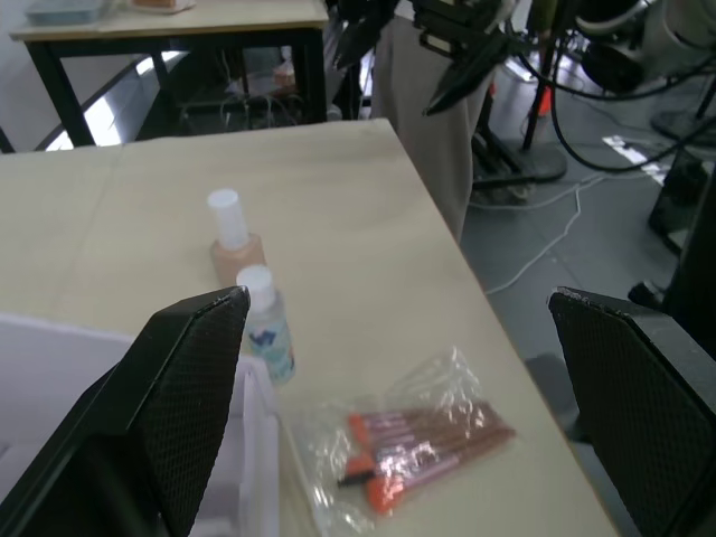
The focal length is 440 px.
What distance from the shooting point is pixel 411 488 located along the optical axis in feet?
0.922

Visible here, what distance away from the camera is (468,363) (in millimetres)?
353

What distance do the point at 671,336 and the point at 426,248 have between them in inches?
15.49

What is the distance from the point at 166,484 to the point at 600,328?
0.255ft

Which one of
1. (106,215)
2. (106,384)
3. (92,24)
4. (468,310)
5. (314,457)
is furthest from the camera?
(92,24)

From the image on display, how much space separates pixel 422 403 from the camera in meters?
0.326

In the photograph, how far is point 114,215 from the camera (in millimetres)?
523

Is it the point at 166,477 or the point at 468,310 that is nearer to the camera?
the point at 166,477

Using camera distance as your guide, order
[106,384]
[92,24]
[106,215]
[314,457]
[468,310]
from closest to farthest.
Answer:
[106,384] → [314,457] → [468,310] → [106,215] → [92,24]

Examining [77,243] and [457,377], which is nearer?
[457,377]

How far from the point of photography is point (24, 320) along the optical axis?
22.3cm

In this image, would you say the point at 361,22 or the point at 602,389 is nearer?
the point at 602,389

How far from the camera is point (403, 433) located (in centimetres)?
30.7

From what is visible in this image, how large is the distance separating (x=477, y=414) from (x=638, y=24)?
317 millimetres

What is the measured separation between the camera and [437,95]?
1.006 feet

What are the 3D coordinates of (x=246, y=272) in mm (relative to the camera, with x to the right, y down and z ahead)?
(-73, 4, 283)

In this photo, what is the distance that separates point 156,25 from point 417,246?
98.5 centimetres

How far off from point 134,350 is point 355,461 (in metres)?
0.255

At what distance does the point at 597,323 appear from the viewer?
8.3 centimetres

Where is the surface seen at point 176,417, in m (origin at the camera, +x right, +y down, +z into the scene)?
(-0.028, 0.023, 0.065)

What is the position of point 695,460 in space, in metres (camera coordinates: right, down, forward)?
(0.046, 0.027, 0.060)

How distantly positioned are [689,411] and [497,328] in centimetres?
32.9

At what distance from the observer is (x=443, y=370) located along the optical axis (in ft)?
1.139
